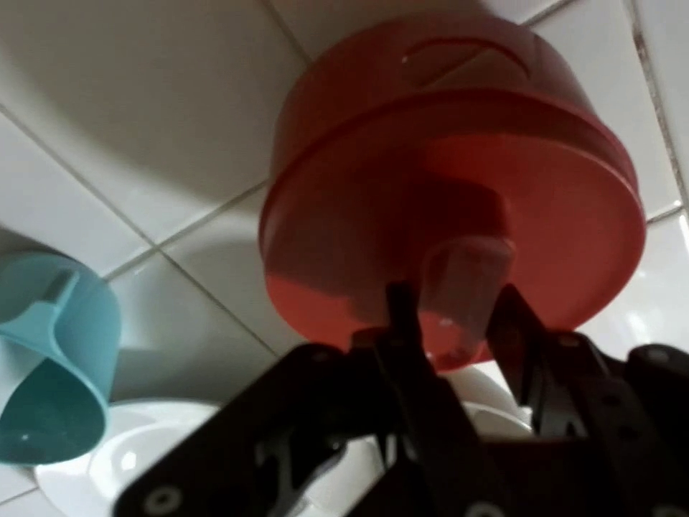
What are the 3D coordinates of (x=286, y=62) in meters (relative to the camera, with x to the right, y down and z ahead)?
(-0.022, -0.072, 0.195)

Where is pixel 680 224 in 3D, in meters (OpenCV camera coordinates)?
(0.152, -0.015, 0.235)

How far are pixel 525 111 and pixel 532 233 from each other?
0.04 m

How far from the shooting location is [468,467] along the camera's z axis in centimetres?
7.8

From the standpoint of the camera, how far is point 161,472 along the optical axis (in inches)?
3.41

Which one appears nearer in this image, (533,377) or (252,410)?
(252,410)

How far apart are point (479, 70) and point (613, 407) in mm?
93

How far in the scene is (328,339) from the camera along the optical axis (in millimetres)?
188

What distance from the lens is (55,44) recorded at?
0.19 meters

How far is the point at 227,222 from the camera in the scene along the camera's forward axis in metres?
0.24

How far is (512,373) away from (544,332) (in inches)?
0.74

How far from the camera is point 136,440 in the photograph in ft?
1.11

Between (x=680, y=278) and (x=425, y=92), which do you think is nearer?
(x=425, y=92)

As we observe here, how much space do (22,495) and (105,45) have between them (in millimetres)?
361

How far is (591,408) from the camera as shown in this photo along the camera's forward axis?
0.09 m

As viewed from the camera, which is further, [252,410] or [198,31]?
[198,31]

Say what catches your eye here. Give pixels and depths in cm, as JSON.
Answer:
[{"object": "teal two-handled cup", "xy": [93, 330], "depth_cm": 23.7}]

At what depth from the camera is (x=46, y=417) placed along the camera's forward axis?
26.4 centimetres
